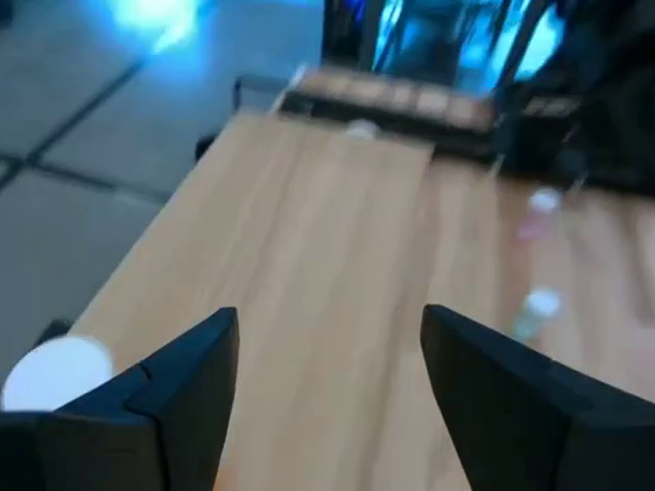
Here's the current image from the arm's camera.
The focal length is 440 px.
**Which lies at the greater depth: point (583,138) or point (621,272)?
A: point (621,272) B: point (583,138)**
A

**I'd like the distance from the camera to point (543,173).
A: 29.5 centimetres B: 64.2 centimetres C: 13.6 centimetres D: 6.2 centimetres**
B

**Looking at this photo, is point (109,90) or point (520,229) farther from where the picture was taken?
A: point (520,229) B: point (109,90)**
B

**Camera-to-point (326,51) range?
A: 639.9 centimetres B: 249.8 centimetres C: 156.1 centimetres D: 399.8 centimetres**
B

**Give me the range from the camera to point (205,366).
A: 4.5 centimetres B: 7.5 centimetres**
B

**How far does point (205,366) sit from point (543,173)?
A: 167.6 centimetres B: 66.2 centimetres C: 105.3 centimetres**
B

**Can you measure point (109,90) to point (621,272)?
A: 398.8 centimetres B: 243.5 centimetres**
B

